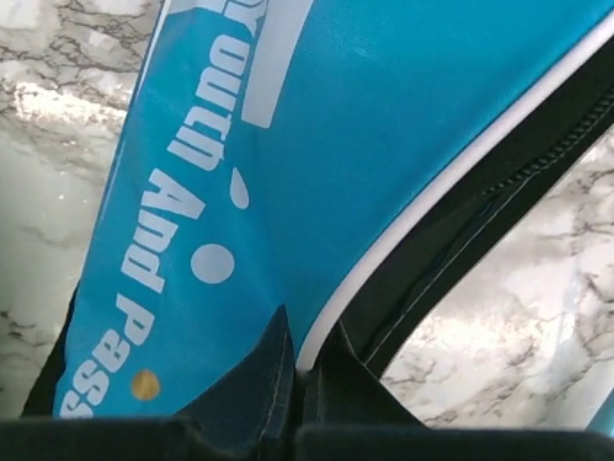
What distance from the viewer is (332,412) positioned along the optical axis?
0.080m

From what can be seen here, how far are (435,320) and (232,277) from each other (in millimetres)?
156

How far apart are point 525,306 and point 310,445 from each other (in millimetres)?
272

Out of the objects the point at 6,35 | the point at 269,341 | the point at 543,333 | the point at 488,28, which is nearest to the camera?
the point at 488,28

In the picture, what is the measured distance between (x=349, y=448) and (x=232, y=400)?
0.186 ft

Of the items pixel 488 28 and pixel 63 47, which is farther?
pixel 63 47

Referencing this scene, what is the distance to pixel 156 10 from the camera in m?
0.240

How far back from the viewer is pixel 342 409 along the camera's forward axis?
0.081m

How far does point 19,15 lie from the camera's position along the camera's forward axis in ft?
0.773

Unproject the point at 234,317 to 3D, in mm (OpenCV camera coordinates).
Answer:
(-18, 22, 146)

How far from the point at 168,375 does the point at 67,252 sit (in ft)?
0.391

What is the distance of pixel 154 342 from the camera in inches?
6.20

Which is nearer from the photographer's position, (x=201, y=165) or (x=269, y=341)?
(x=269, y=341)

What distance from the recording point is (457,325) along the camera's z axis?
0.910ft

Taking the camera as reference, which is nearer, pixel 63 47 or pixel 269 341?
pixel 269 341

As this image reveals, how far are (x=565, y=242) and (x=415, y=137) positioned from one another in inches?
8.32

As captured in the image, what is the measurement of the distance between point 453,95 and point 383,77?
0.014m

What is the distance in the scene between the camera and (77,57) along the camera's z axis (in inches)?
9.46

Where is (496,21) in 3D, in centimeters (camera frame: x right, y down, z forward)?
(3.2, -3.5, 9.5)

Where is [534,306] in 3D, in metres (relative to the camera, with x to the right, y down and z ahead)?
(0.115, 0.038, 0.281)

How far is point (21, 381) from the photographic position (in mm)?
257

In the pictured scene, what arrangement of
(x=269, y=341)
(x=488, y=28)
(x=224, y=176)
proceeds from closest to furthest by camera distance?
(x=488, y=28) < (x=269, y=341) < (x=224, y=176)

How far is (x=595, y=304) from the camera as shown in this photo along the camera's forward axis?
0.934ft
